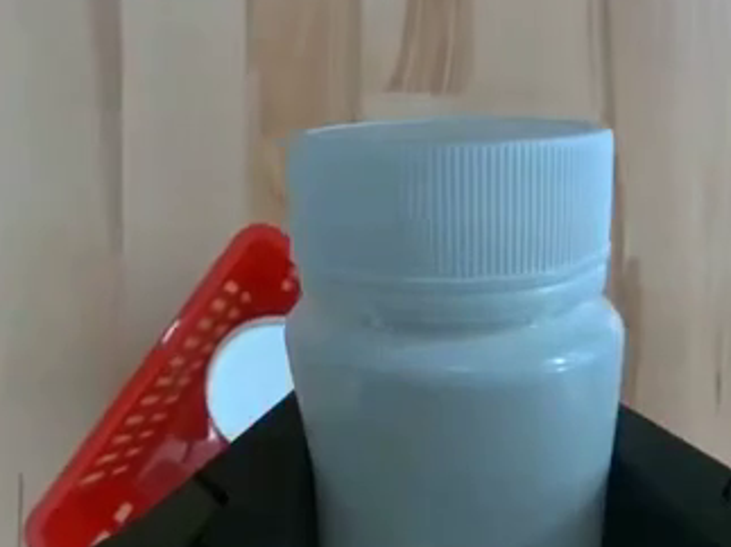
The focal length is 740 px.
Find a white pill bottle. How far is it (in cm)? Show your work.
Location: (456, 333)
Edges: (302, 412), (616, 412)
Size in pixels = 616 - 302 = 314 px
Actual size: about 3.3 cm
Distance = focal length * actual size / size in pixels = 740 * 3.3 / 314 = 7.8 cm
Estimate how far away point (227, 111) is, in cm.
26.9
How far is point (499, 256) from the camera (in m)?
0.069
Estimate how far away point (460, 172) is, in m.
0.068
